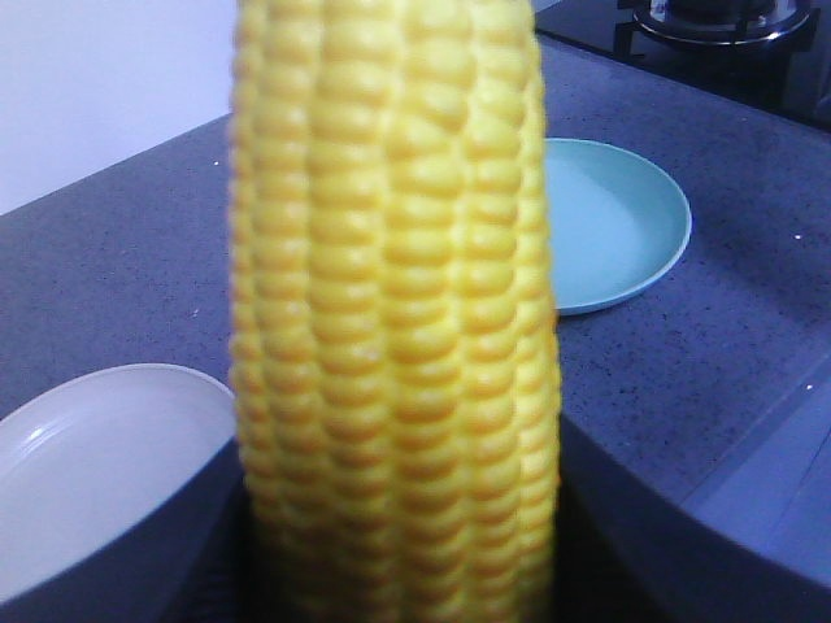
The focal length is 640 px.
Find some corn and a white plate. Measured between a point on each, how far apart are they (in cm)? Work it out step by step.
Corn: pixel (396, 373), depth ≈ 7.5 cm
White plate: pixel (96, 453), depth ≈ 40.3 cm
Offset across the image ≈ 20.8 cm
Depth offset = 40.3 - 7.5 = 32.8 cm
Total distance = sqrt(offset across the image^2 + depth offset^2) = sqrt(20.8^2 + 32.8^2) = 38.8 cm
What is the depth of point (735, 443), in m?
0.365
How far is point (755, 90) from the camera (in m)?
0.616
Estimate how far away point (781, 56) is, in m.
0.654
